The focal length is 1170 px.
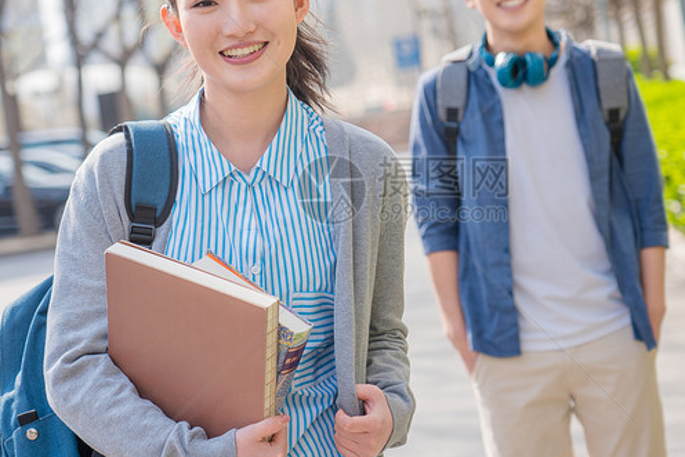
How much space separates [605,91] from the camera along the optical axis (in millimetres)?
3110

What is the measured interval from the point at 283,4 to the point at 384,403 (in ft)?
2.32

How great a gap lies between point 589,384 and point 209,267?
1626mm

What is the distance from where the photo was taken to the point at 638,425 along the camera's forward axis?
3.12 metres

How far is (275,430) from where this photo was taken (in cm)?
179

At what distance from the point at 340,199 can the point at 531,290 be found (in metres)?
1.23

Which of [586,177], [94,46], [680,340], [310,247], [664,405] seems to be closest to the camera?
[310,247]

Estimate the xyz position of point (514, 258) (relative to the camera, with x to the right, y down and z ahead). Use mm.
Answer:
(462, 82, 3141)

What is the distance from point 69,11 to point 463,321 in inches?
859

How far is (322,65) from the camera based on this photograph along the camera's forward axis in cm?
233

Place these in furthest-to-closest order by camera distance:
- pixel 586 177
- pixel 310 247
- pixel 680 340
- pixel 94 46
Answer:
pixel 94 46, pixel 680 340, pixel 586 177, pixel 310 247

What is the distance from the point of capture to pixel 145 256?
180 cm

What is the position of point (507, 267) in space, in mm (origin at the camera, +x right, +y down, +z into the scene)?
(439, 103, 3107)

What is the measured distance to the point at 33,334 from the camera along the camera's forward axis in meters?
2.04

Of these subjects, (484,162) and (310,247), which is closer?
(310,247)

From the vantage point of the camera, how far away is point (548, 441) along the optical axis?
10.5ft

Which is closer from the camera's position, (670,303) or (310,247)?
(310,247)

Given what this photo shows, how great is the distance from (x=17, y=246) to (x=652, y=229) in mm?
18934

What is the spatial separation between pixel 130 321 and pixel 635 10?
23.4 m

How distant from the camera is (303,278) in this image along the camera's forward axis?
2006 millimetres

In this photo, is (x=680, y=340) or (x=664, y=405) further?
(x=680, y=340)

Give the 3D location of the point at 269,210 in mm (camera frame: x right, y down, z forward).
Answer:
(-124, -31, 2025)

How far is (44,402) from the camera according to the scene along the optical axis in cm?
199
